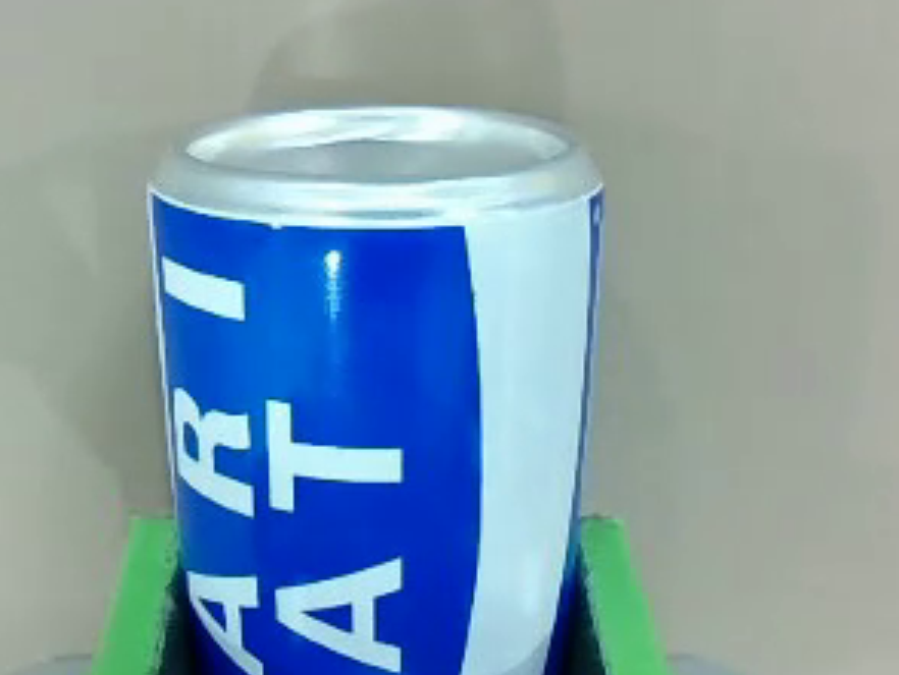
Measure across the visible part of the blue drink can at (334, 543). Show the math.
Actual size ~ 4.4 cm
Edges: (181, 543), (570, 543)
Size in pixels = 570 - 181 = 389 px
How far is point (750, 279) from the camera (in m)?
0.171
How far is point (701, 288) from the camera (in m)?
0.171
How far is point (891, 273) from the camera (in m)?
0.174
